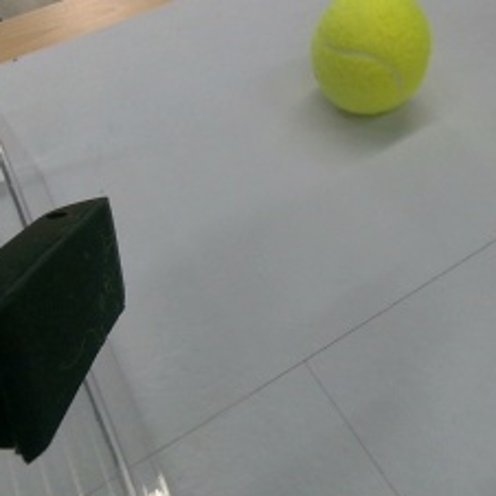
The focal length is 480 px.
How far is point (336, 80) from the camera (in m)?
0.254
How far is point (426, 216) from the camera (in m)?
0.244
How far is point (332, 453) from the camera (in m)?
0.184
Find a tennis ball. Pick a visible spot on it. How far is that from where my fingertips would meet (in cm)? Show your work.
Where the fingertips would meet: pixel (317, 242), depth ≈ 10.8 cm
Tennis ball: pixel (372, 40), depth ≈ 23.7 cm
Ahead = object depth − fingertip depth = 23.7 − 10.8 = 12.9 cm
Right of the fingertips ≈ 3.3 cm
Down from the fingertips ≈ -10.7 cm
Total distance = √(ahead² + right² + down²) = √(12.9² + 3.3² + (-10.7)²) = 17.1 cm
